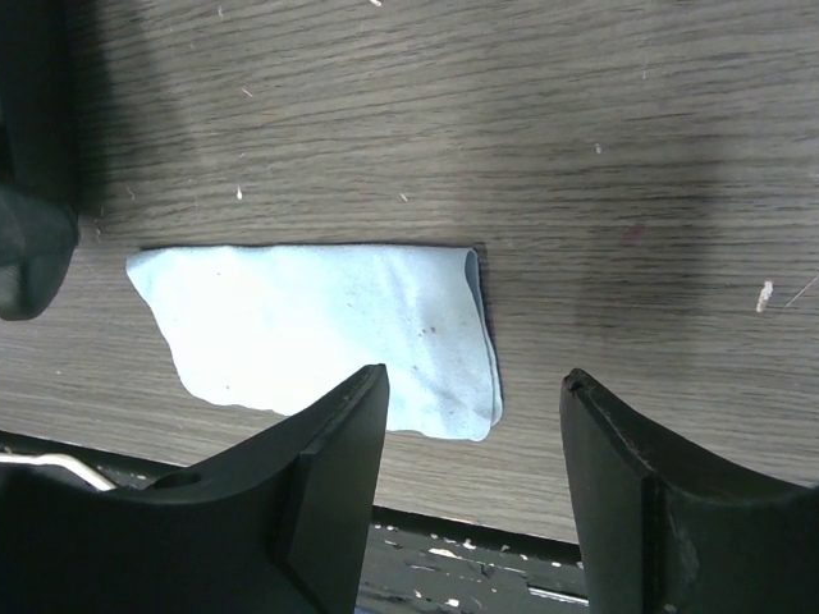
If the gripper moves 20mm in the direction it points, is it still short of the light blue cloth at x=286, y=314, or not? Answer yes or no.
yes

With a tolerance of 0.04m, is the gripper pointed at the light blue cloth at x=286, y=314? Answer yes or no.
no

